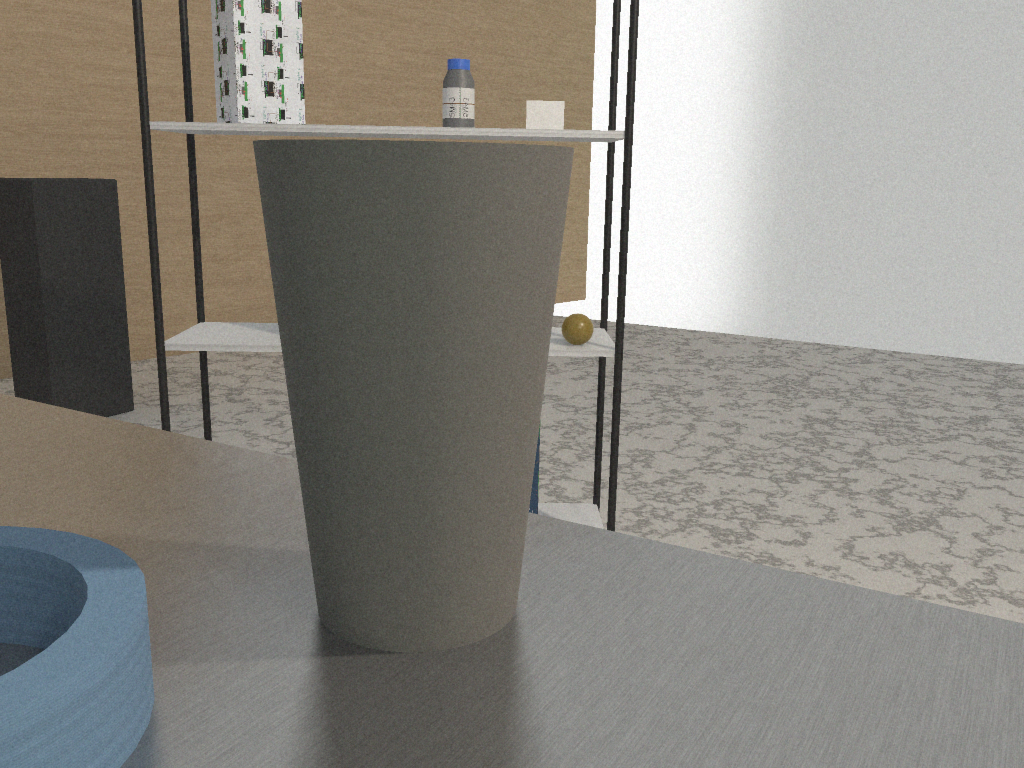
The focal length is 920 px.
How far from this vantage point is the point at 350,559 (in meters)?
0.21

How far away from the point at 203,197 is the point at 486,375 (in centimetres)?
399.7

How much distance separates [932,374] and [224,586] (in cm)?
402.2

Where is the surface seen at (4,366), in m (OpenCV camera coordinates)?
(-1.890, -0.065, 3.443)

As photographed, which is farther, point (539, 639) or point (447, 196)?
point (539, 639)

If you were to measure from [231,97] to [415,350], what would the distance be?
3.582 feet

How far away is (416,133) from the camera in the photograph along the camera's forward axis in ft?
3.77

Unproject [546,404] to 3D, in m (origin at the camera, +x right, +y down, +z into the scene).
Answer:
(0.120, 0.071, 3.220)

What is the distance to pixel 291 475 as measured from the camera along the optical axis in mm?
329

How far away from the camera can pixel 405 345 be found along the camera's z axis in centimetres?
18.8

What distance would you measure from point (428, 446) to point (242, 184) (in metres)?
4.08

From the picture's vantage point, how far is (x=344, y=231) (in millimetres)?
182

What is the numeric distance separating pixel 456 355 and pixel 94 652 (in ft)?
0.28

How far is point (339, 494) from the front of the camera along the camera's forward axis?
0.20 metres

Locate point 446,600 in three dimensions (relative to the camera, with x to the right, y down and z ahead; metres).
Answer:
(-0.015, 0.049, 0.208)

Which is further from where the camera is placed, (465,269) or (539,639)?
(539,639)

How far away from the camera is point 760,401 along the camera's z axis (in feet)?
10.89

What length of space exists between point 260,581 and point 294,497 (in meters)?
0.06

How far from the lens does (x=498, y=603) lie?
0.22 m

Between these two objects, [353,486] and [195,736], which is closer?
[195,736]

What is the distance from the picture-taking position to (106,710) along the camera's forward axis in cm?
16.3
